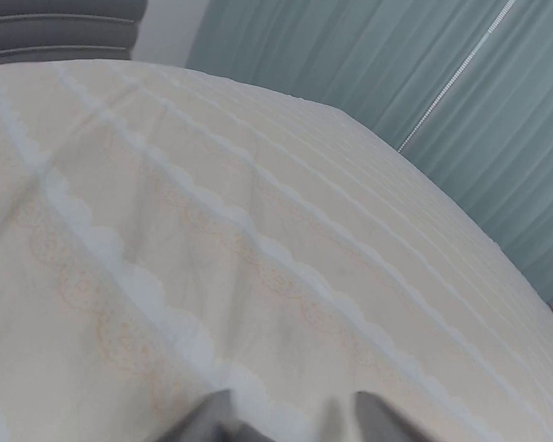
Estimate the true distance between the point at (x=489, y=314) and the point at (x=255, y=408). [centimetres] Use a full sentence.
The point at (x=489, y=314) and the point at (x=255, y=408) are 33.9 cm apart.
Give the depth of the point at (x=303, y=324) relative to the camera. [centimetres] Use a full sentence.
In camera coordinates, the point at (x=303, y=324) has a depth of 11.7 cm.
Say the depth of the point at (x=489, y=314). [centimetres] Use a full sentence.
The point at (x=489, y=314) sits 24.9 cm from the camera.
